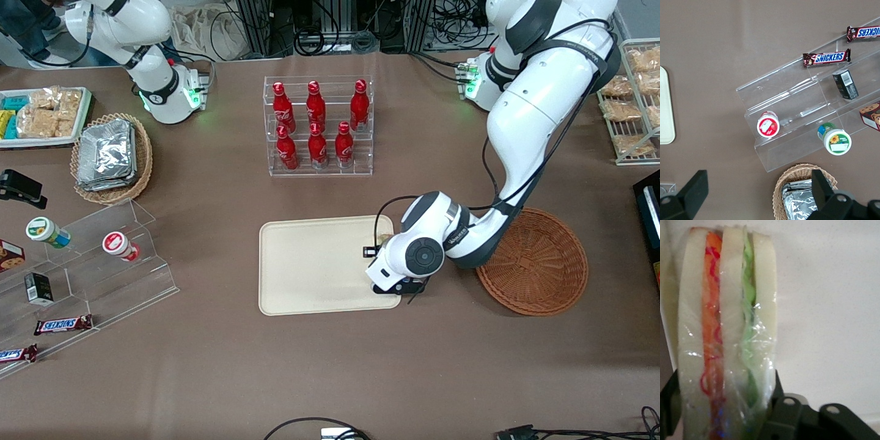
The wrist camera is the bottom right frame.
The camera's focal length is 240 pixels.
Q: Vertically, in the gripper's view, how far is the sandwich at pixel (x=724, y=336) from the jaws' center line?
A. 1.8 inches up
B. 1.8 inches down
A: A.
